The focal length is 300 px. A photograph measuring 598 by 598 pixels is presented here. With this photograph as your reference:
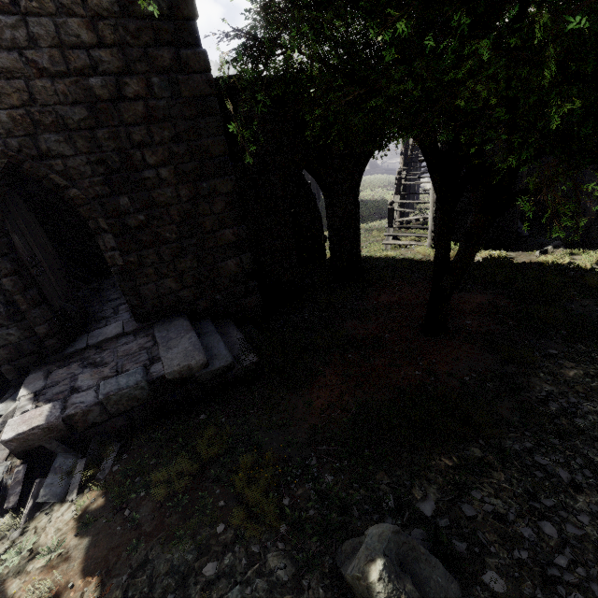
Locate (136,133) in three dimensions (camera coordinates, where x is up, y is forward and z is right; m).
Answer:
(3.43, 6.19, -3.36)

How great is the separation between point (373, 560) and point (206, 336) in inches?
223

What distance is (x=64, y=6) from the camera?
16.7 feet

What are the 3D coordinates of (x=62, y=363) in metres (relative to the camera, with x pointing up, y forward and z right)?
(-1.45, 6.68, -5.29)

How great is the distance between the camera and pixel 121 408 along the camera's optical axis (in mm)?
5703

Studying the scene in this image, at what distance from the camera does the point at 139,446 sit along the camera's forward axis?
559 cm

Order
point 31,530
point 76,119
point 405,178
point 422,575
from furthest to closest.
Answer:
point 405,178
point 76,119
point 31,530
point 422,575

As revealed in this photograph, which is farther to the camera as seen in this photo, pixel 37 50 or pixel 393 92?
pixel 37 50

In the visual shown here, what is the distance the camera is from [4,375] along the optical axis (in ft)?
23.3

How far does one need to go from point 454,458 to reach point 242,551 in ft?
10.5

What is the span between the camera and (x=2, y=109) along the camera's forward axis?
5.17 m

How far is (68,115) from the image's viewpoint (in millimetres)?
5602

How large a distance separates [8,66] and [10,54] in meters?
0.19

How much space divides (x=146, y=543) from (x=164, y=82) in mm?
8020

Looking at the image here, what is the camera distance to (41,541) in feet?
13.9

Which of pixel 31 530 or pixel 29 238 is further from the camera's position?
pixel 29 238

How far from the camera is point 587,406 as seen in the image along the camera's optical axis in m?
4.98

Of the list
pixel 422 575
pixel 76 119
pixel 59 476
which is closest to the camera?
pixel 422 575

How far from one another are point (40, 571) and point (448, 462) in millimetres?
5705

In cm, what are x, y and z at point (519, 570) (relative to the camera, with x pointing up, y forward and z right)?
(-292, 321, 236)

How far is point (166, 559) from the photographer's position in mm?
3793

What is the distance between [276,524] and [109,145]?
7.31 metres
